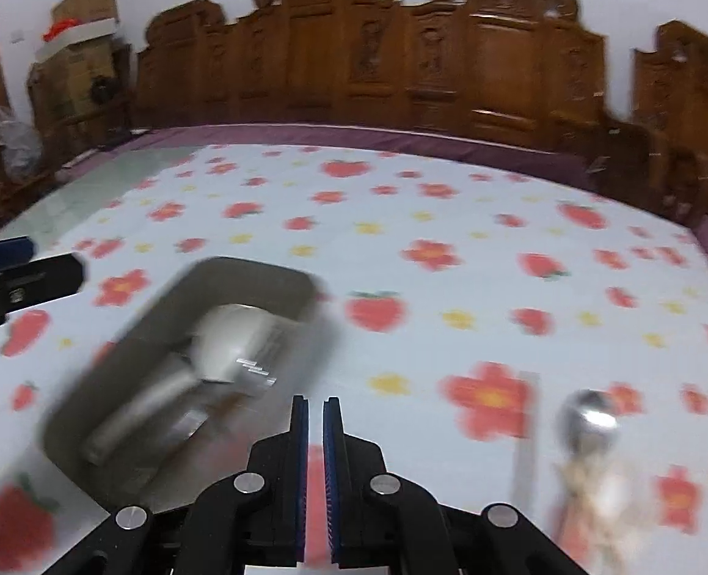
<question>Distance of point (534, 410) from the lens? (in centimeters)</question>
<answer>Point (534, 410) sits about 23.9 cm away.</answer>
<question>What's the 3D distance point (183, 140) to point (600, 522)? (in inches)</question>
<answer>Approximately 62.5 in.</answer>
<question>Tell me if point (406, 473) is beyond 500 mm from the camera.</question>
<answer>Nope.</answer>
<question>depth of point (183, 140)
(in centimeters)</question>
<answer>Approximately 130.6 cm.</answer>
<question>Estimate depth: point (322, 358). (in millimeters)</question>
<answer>282 mm, roughly.</answer>
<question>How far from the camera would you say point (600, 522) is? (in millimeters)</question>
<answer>Looks like 164 mm.</answer>
